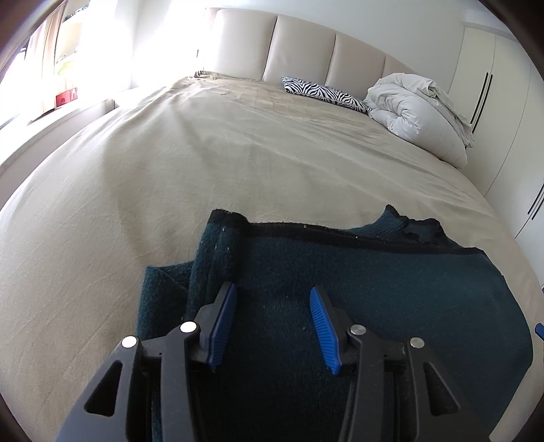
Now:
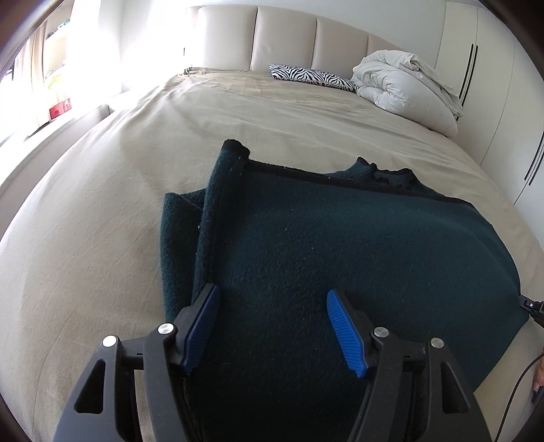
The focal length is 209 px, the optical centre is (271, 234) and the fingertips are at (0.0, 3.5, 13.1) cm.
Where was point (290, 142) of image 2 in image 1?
[309, 176]
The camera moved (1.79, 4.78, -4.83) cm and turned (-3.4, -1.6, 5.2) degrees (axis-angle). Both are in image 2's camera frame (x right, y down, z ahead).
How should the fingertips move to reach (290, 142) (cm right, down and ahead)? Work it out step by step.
Match in image 1: (309, 176)
Lens distortion: small
With the camera's turn undone = (309, 176) rotated by (3.4, 1.6, -5.2) degrees = (310, 158)
Disparity in x = 310 - 290 = 20 px
Pixels from centre = 310 - 271 = 39 px
Depth = (focal length * move right - pixels from centre * move ahead) / disparity = (209 * 1.79 - 39 * (-4.83)) / 20 = (374.11 - (-188.37)) / 20 = 562.48 / 20 = 28.1 cm
Right of the camera ~ 2.8 cm
Down from the camera ~ -13.4 cm
From the fingertips = (right, down, depth) - fingertips = (2.8, -13.4, 28.1) - (0.0, 3.5, 13.1) = (2.8, -16.9, 15.0) cm
Is that point where the fingertips would close? no
